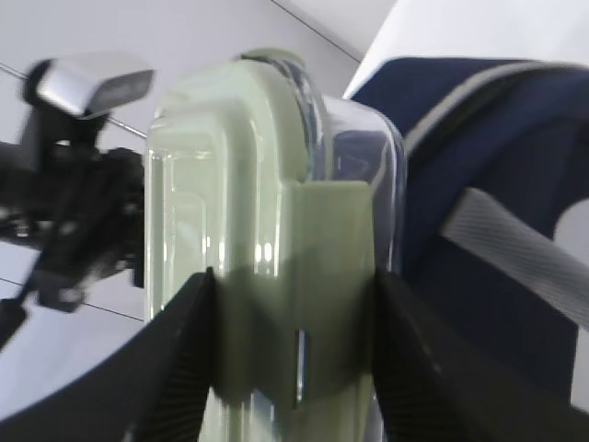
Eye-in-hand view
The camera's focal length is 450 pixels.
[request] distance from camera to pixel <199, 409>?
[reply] 9.6 cm
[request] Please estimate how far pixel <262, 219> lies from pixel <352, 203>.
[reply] 2.0 cm
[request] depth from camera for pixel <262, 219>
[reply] 9.9 cm
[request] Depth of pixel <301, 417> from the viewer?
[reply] 9.9 cm
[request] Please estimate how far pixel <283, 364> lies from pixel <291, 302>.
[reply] 1.4 cm
